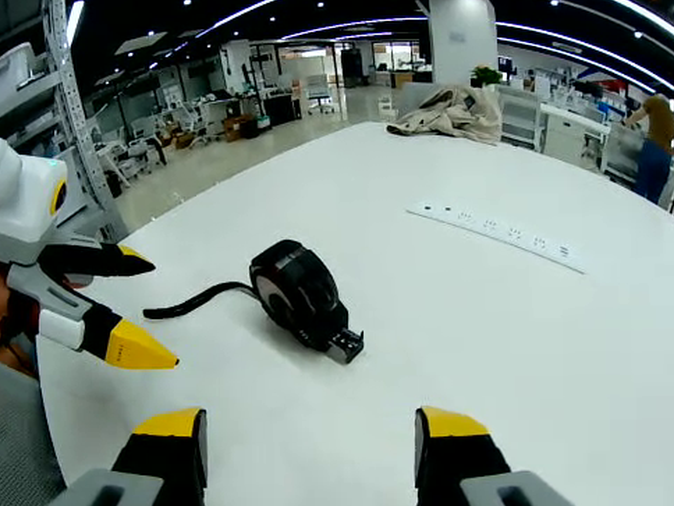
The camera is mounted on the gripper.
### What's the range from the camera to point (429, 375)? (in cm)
22.8 centimetres

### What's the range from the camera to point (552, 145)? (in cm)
213.6 centimetres

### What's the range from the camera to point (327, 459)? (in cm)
17.7 centimetres

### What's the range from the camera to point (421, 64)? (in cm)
492.7 centimetres

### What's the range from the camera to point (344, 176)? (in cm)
59.4 centimetres

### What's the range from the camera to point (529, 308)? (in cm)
27.2 centimetres

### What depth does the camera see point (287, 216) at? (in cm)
47.2 centimetres

